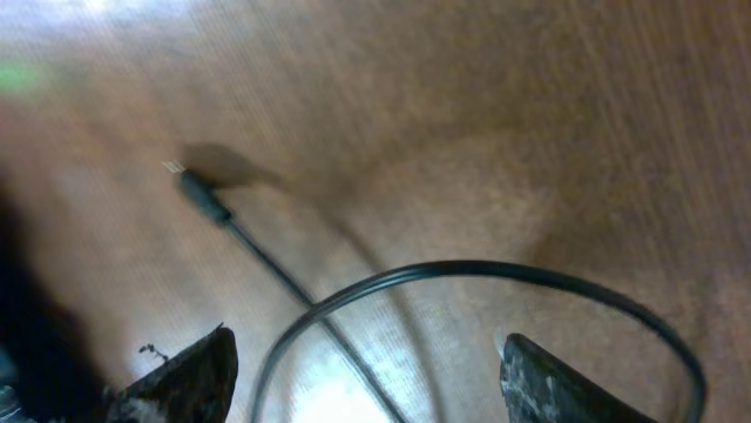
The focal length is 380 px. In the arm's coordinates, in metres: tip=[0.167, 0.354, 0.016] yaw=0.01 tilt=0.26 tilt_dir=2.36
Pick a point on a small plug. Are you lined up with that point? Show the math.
Small plug: pixel (196, 188)
Where the gripper would land: (387, 303)
Gap right in the picture ~ -0.062 m
Gap up in the picture ~ 0.034 m
Picture right, in the arm's axes = (cos(yaw), sin(yaw)) = (cos(0.01), sin(0.01)) = (1.000, 0.010)
Picture up, in the arm's axes = (-sin(yaw), cos(yaw)) = (-0.010, 1.000)
Move = gap right * picture right + gap up * picture up = -0.062 * (1.000, 0.010) + 0.034 * (-0.010, 1.000) = (-0.062, 0.033) m
New position = tip + move = (0.167, 0.354) + (-0.062, 0.033) = (0.105, 0.387) m
Distance to move = sqrt((-0.062)**2 + 0.033**2) = 0.070 m
Lined up (within 0.02 m)? 0.070 >= 0.02, so no
